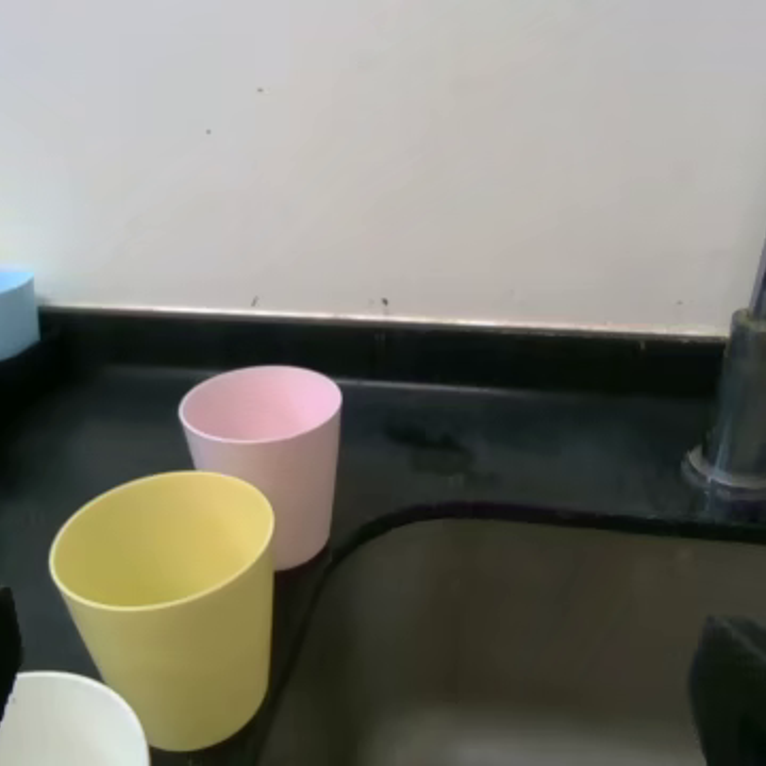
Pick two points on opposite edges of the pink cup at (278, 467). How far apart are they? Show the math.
Actual size ~ 6.7 cm
Edges: (195, 462), (335, 471)
Apparent size = sqrt((335 - 195)**2 + (471 - 462)**2) = 140 px
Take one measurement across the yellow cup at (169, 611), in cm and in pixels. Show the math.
Actual size ~ 6.8 cm
Edges: (71, 611), (271, 611)
Apparent size = 271 - 71 = 200 px
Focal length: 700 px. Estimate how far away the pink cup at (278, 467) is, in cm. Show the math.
Depth = focal length * actual size / apparent size = 700 * 6.7 / 140 = 33.5 cm
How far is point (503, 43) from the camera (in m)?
0.426
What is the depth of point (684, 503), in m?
0.388
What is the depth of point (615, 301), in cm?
48.3
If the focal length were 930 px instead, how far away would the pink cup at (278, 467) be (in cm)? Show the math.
Depth = focal length * actual size / apparent size = 930 * 6.7 / 140 = 44.5 cm
